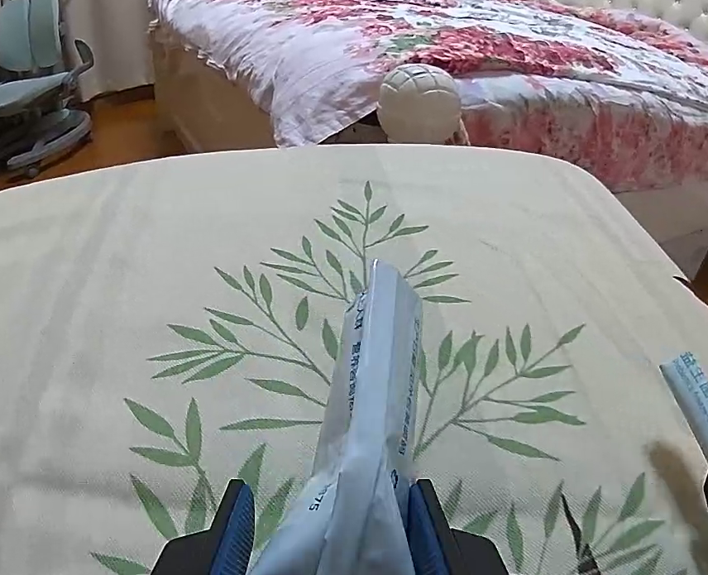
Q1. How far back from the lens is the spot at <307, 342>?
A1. 0.190 m.

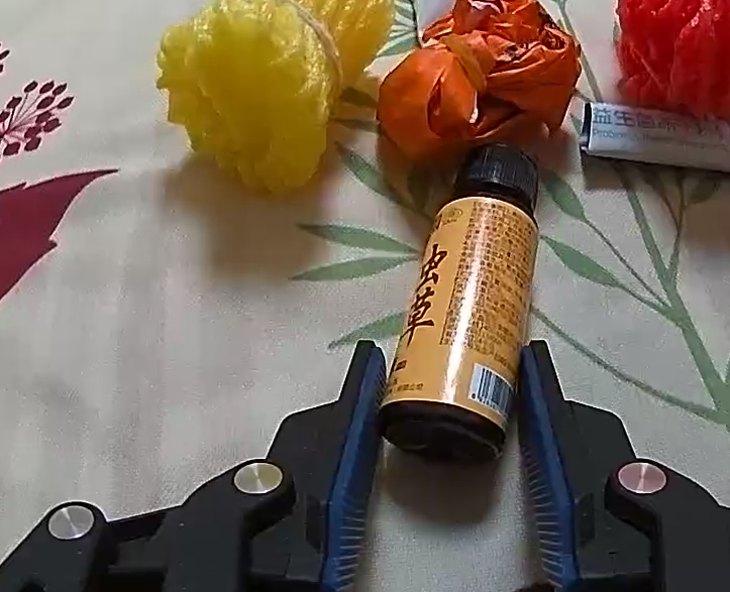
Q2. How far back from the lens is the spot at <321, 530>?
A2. 0.077 m.

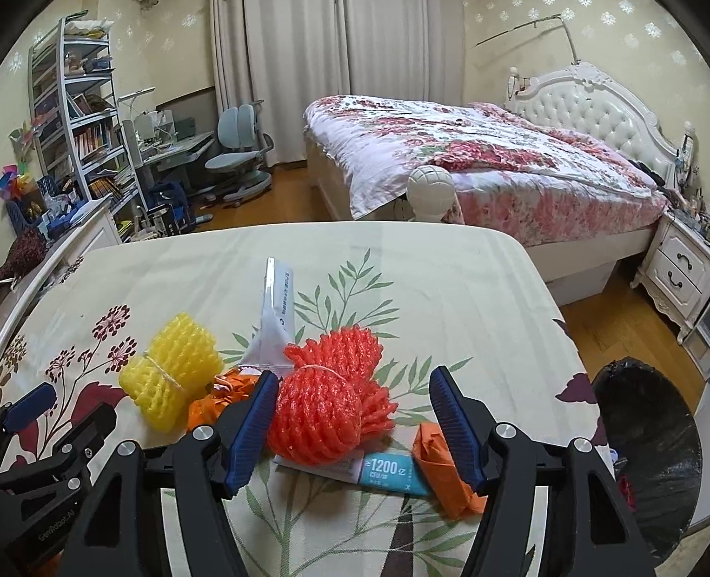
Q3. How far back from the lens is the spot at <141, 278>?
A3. 0.279 m.

